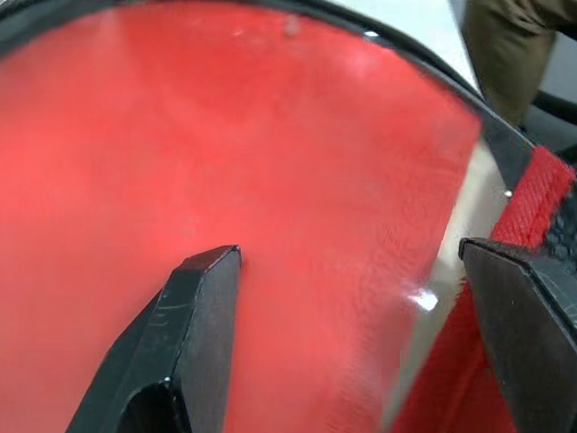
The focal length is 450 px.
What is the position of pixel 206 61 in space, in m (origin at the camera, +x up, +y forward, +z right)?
(0.051, 0.149, -0.027)

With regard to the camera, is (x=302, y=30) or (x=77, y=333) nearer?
(x=77, y=333)

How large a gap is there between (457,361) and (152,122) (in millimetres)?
106

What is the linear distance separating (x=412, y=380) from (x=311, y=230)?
44 mm

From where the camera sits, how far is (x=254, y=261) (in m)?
0.114

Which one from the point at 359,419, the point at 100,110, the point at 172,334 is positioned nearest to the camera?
the point at 172,334

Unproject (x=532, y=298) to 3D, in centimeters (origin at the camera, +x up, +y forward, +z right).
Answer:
(-1.4, 7.3, 4.1)

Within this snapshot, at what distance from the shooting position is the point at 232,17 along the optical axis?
0.159 metres

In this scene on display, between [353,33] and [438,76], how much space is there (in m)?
0.035

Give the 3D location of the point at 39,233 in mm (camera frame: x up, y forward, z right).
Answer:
(-4, 112, -61)

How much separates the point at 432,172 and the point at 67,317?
4.07 inches

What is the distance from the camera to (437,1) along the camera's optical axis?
0.204 metres

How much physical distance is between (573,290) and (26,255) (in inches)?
4.53

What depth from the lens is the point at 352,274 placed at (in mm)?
113

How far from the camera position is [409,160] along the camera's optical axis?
13.4cm

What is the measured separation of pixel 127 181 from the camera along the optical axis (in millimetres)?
124

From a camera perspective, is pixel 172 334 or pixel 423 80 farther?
pixel 423 80

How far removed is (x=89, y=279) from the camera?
10.8 cm

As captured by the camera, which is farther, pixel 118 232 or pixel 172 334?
pixel 118 232

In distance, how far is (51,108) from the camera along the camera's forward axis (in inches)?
5.20

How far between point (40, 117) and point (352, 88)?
0.313 feet

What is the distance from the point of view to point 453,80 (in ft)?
0.506

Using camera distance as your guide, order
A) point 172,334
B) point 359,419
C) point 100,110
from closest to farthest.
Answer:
1. point 172,334
2. point 359,419
3. point 100,110
